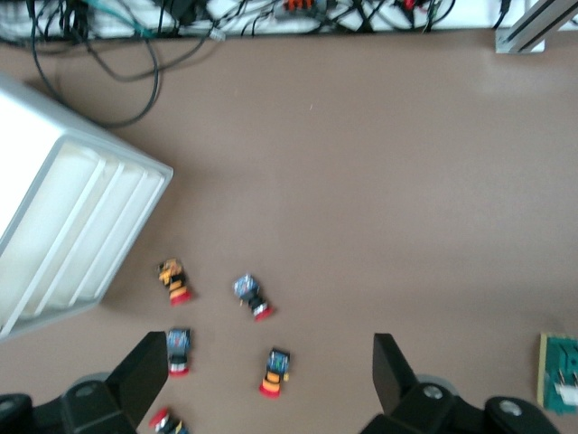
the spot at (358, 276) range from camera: 62 centimetres.
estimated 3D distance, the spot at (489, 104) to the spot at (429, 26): 17 centimetres.
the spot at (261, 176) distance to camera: 63 centimetres.
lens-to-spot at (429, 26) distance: 61 centimetres.
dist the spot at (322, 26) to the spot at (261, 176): 29 centimetres.
